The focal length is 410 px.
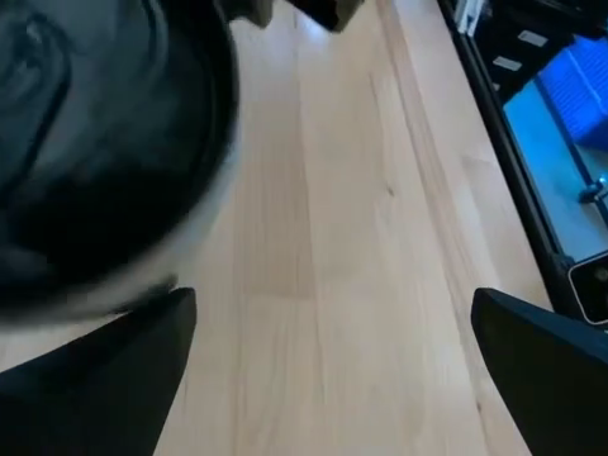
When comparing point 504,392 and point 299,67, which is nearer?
point 504,392

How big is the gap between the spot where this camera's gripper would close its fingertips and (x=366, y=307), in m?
0.134

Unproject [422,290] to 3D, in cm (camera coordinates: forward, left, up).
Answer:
(25.9, -7.4, -3.9)

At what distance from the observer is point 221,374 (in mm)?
190

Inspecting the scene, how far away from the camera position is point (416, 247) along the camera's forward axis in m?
0.275

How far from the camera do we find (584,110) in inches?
84.34

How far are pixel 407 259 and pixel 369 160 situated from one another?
0.080 m

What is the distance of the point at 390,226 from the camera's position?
0.276 m

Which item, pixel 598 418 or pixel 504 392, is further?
pixel 504 392

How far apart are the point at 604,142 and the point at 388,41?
2.314 metres

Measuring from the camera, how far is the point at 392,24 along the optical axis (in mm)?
416

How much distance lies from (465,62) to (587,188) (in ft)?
6.416

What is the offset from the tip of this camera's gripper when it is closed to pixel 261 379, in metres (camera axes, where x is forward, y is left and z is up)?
(0.086, 0.028, -0.053)

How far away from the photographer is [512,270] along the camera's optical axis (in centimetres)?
29.9

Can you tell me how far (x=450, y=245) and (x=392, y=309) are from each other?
76mm

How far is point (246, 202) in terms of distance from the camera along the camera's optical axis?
24.3cm

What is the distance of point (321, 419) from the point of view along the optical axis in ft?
0.646

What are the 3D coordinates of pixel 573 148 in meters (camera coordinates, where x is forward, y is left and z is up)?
(2.164, -1.405, 0.413)

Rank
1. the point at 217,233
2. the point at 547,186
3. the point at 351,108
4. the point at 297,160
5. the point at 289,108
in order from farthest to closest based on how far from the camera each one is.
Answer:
the point at 547,186 → the point at 351,108 → the point at 289,108 → the point at 297,160 → the point at 217,233

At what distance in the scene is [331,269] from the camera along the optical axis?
0.794 feet

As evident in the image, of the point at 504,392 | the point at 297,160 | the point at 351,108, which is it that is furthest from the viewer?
the point at 351,108

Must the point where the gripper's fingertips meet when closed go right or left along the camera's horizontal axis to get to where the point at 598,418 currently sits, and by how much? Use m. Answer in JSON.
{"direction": "right", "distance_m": 0.041}

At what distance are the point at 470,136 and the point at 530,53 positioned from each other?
1.109 feet

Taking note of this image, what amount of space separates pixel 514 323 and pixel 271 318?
142 mm

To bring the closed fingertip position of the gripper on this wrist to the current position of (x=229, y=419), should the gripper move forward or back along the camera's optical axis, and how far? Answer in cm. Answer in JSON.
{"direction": "forward", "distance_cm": 7.2}

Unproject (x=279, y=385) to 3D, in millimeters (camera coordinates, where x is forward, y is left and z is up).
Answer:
(198, 12, -77)

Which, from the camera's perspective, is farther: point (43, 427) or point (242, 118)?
point (242, 118)
